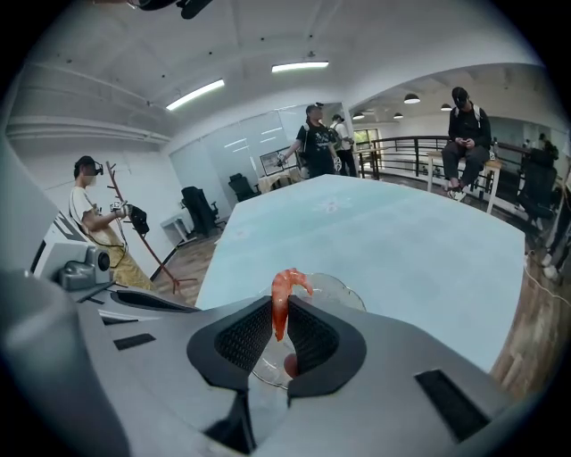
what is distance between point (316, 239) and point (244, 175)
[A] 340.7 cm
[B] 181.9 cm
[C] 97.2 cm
[A] 340.7 cm
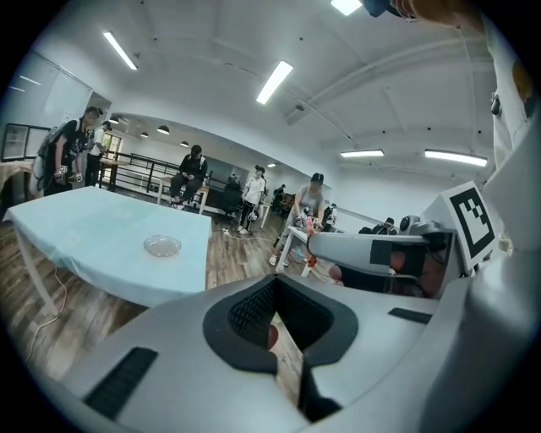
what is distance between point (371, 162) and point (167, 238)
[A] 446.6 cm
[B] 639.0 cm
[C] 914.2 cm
[A] 446.6 cm
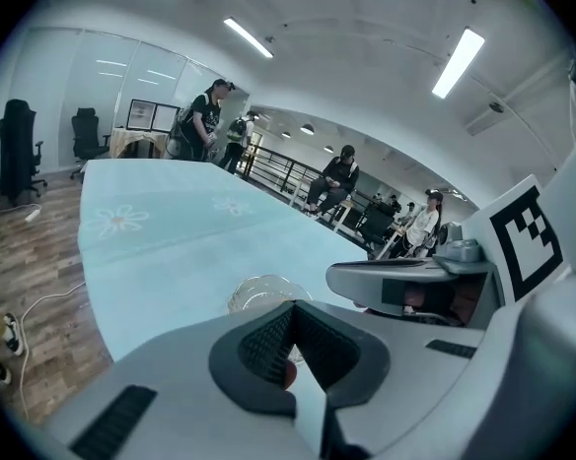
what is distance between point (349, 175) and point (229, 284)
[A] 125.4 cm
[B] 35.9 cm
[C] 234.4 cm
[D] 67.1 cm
[C] 234.4 cm
